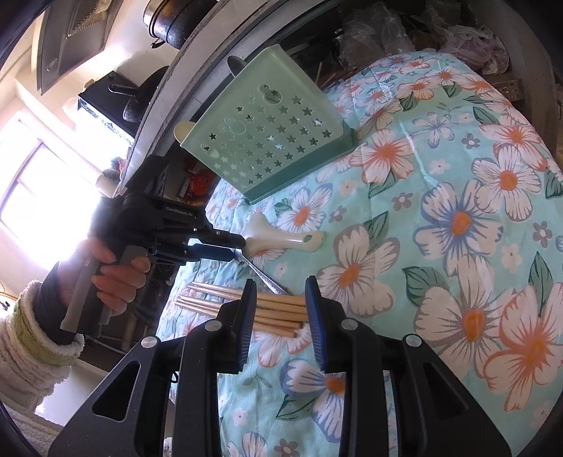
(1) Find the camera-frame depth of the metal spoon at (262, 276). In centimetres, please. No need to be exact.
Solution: 21 centimetres
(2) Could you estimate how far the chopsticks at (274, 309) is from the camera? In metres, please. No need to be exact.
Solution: 0.16 metres
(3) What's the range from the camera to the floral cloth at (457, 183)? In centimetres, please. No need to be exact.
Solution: 11 centimetres
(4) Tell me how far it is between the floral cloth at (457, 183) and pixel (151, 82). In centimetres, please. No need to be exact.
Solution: 93 centimetres
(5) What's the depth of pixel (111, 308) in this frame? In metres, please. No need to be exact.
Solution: 0.15 metres
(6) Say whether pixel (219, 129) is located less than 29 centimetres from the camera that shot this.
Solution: yes
